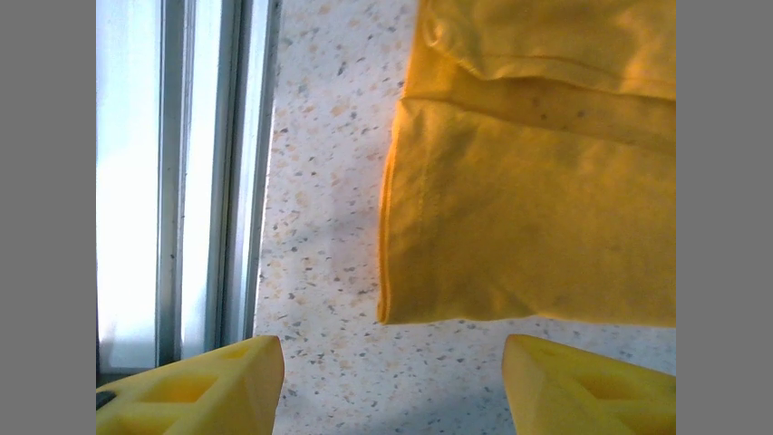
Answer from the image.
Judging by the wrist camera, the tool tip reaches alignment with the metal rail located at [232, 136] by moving up.
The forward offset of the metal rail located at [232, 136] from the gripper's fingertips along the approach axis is 6.2 centimetres.
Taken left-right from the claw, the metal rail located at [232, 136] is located 5.9 centimetres to the left.
